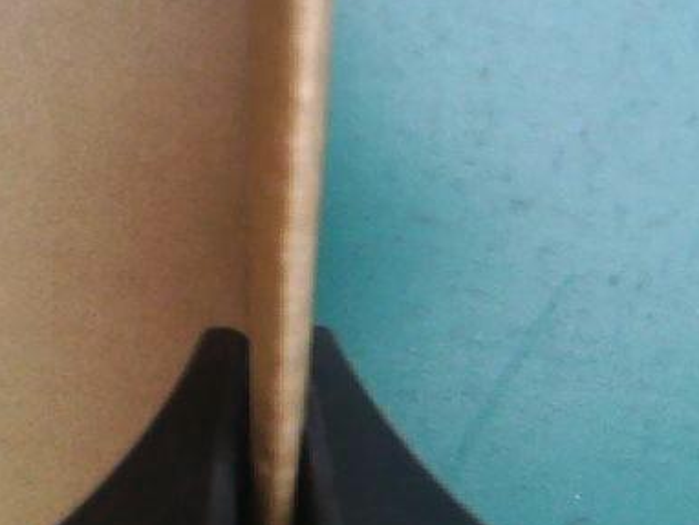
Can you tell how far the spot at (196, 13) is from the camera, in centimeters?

16.9 cm from the camera.

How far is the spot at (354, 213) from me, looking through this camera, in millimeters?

It's roughly 199 mm from the lens.

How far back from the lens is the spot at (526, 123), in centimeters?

It's about 19.7 cm away.

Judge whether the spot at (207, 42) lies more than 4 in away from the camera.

Yes.

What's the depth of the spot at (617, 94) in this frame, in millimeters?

About 197 mm from the camera.

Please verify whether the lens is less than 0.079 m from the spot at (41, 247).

No.

